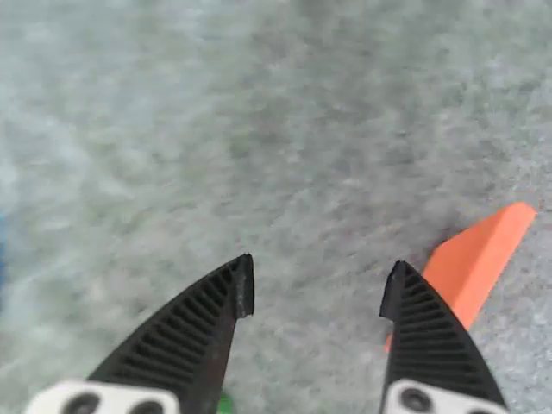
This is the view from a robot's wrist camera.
Question: What's the z-distance of the surface at (160, 144) from the camera?
Answer: 14.1 cm

Question: camera distance: the surface at (338, 344) less than the surface at (486, 390)?
Answer: no

Question: Tell me how far into the scene the surface at (331, 154) sits, measured from the camera.
Answer: 14.1 cm

Question: Report the depth value at the surface at (18, 134).
Answer: 14.2 cm

